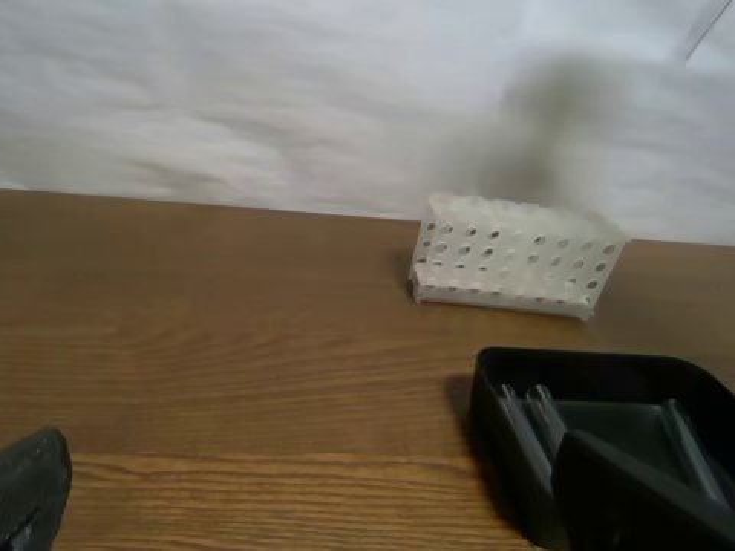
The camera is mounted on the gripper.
what's the real distance the spot at pixel (421, 184) to the spot at pixel (365, 394)

roughly 14.0 in

Distance from the spot at pixel (54, 510) to the spot at pixel (574, 276)?

About 20.1 in.

What's the camera depth reading for the spot at pixel (421, 184)?

25.5 in or so.

what is distance of the spot at pixel (574, 276) to the camera

The depth is 20.5 in.

If I'm looking through this camera, how far away is the spot at pixel (483, 31)?

I'd say 22.4 in.

Which has the lower depth value, the spot at pixel (365, 394) or the spot at pixel (54, 510)?

Pretty sure it's the spot at pixel (54, 510).

